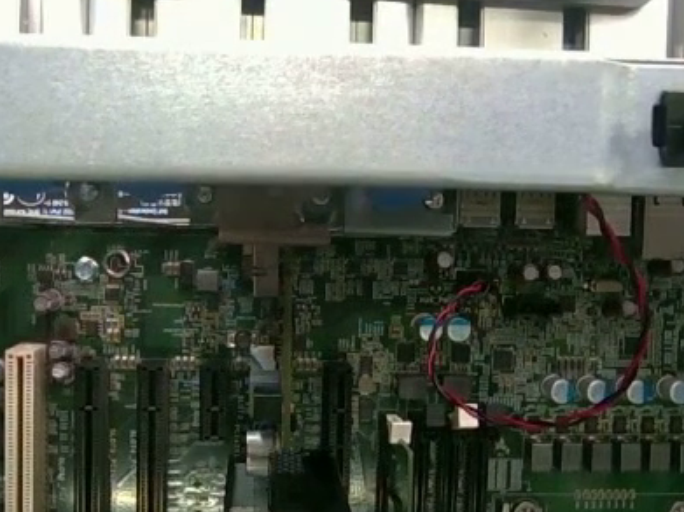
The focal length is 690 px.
the spot at pixel column 604, row 271 or the spot at pixel column 520, row 133 nearer camera:
The spot at pixel column 520, row 133
the spot at pixel column 581, row 156 depth from viewpoint:
8.6cm
camera-nearest of the spot at pixel column 76, row 198 and the spot at pixel column 569, row 89:
The spot at pixel column 569, row 89
the spot at pixel column 581, row 156 to the spot at pixel column 76, row 198 straight line:
8.1cm
3D dist the spot at pixel column 165, row 205 to the spot at pixel column 569, row 89:
6.7cm
closer: the spot at pixel column 298, row 387 or the spot at pixel column 165, row 205:
The spot at pixel column 165, row 205
Distance (the spot at pixel column 520, row 133, the spot at pixel column 604, row 271):
17.6cm
